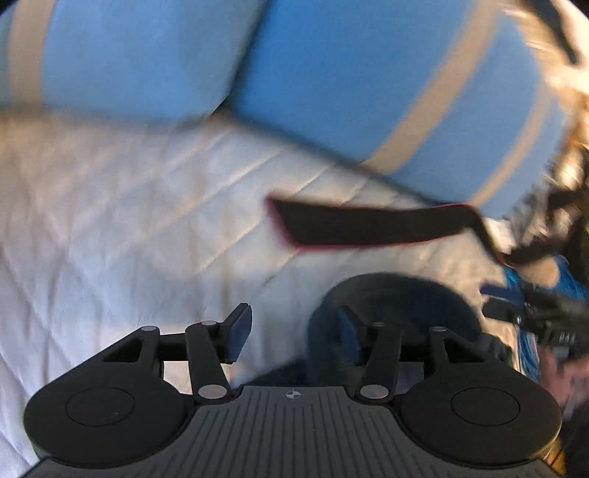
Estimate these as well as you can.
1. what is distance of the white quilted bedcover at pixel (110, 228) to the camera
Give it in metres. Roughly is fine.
0.16 metres, roughly.
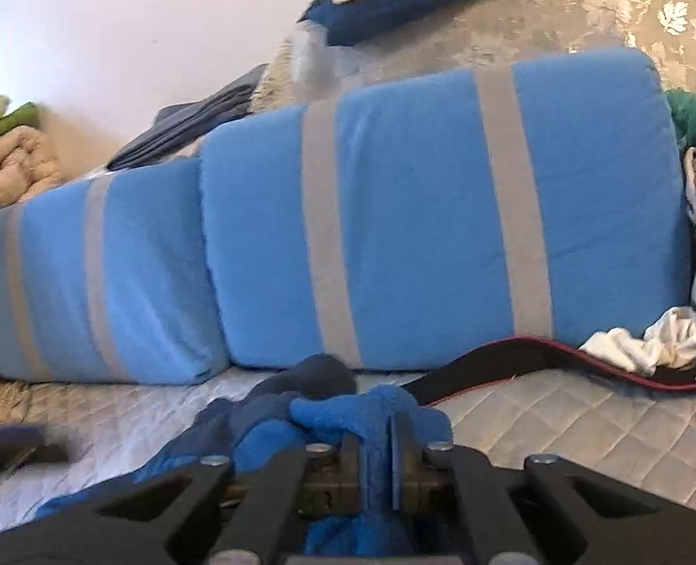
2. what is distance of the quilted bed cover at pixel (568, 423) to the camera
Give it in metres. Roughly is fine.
0.41 metres, roughly.
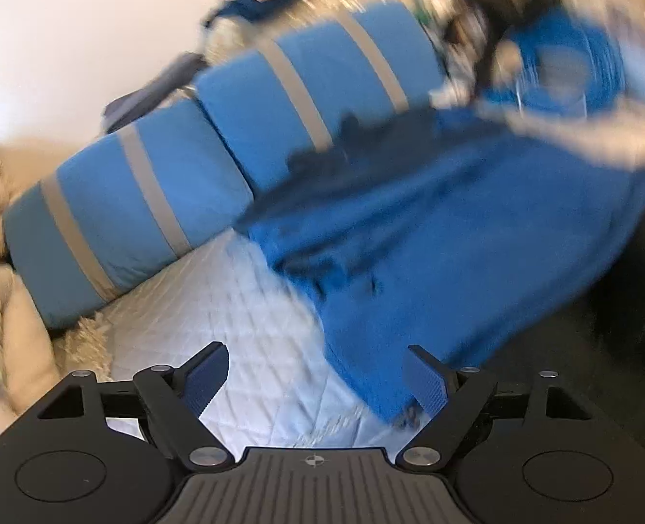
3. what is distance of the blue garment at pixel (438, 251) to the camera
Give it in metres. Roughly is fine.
0.42 metres, roughly.
